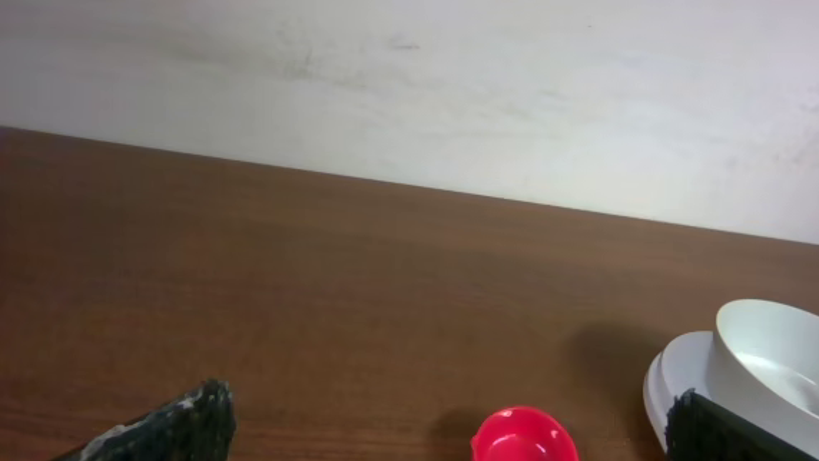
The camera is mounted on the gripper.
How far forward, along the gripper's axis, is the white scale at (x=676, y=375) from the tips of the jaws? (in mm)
Approximately 181 mm.
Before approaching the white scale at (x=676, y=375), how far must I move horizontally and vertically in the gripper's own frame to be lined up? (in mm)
It's 152 mm to the right and 148 mm down.
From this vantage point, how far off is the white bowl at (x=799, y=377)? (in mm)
327 mm.
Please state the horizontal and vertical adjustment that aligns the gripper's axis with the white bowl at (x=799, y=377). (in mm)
The alignment correction needed for the white bowl at (x=799, y=377) in the end effector's frame is 242 mm to the right and 153 mm down.
